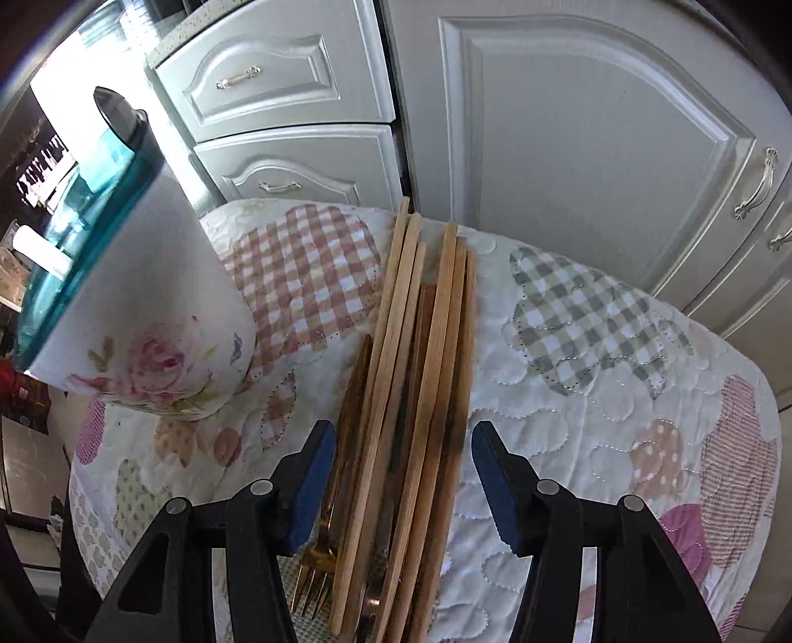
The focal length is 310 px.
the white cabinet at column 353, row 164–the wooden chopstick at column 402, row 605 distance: 439 millimeters
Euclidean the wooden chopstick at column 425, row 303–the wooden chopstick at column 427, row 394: 49 millimeters
